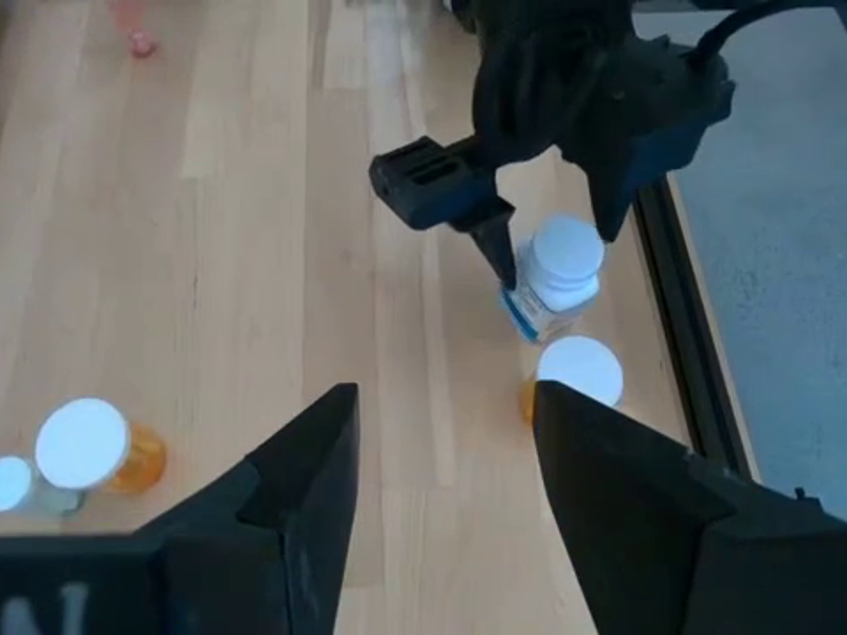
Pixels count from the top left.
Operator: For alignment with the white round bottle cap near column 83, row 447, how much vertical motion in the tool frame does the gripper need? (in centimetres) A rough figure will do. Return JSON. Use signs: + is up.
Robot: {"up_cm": -11}
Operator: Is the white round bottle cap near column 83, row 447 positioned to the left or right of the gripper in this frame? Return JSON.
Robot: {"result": "left"}
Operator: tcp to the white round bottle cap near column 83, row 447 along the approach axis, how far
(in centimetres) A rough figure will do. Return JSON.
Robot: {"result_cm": 15}
